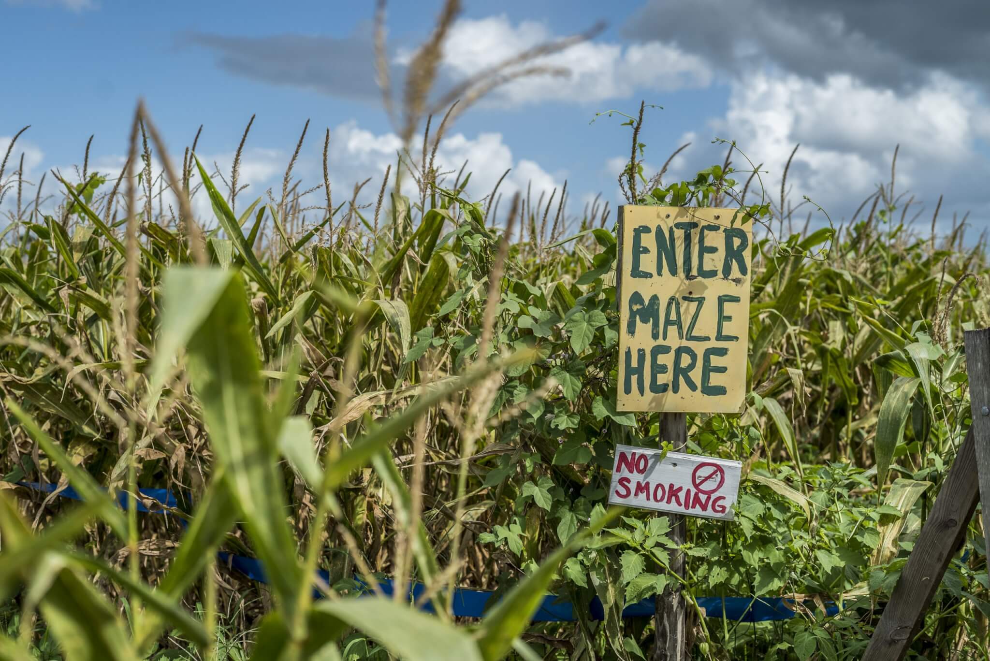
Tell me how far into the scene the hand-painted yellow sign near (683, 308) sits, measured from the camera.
3.05 m
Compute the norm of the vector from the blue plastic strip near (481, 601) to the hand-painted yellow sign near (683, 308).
0.98 m
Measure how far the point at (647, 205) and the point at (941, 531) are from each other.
1.09 m
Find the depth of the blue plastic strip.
3.20 m
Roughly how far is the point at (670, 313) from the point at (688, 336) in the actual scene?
0.09 m
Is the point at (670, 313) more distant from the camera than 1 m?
Yep
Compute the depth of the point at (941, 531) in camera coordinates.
2.82 m
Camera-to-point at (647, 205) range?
3.03 m
